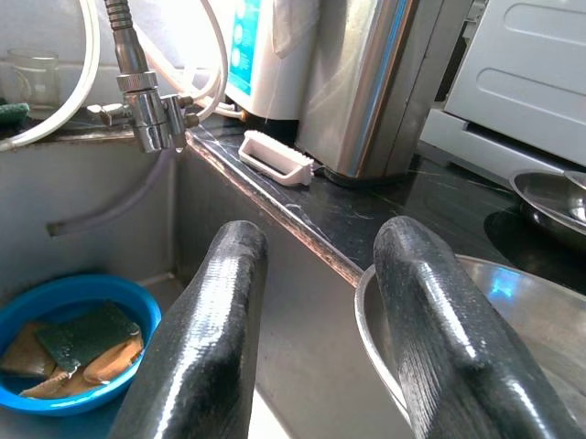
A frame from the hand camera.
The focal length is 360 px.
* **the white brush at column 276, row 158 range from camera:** 34.6 cm
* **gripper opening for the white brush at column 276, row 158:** 3.7 cm
